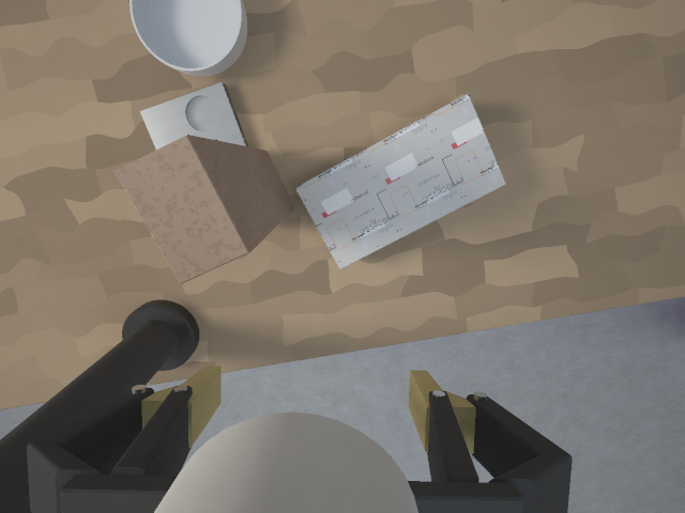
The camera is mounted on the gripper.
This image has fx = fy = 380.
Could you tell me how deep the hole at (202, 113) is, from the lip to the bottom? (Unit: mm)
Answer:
5
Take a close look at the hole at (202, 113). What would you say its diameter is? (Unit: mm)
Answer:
37
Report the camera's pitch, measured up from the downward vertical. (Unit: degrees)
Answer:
14
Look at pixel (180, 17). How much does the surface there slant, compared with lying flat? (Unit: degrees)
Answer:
0
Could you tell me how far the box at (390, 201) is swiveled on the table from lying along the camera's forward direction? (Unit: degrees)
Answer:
65
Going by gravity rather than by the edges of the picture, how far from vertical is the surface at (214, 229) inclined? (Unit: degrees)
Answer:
90
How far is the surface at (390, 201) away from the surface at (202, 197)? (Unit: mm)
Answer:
227
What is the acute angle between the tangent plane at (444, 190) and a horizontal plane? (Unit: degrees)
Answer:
0
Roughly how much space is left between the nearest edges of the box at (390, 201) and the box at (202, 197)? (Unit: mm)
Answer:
17
